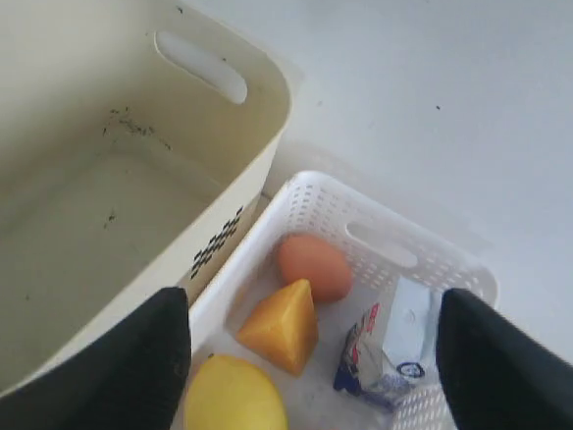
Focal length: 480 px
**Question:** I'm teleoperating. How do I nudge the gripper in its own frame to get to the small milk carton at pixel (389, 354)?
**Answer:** Right by 3.8 centimetres, down by 8.9 centimetres, forward by 9.6 centimetres.

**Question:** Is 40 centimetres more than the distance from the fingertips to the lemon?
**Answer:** Yes.

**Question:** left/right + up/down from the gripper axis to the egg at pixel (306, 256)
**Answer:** Left by 0.3 centimetres, down by 8.8 centimetres.

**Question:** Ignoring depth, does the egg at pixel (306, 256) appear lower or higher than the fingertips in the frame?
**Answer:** Higher.

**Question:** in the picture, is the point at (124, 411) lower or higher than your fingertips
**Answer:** Lower.

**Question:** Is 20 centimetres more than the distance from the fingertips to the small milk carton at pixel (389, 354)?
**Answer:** Yes.

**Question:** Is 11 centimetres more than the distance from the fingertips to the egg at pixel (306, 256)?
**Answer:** No.

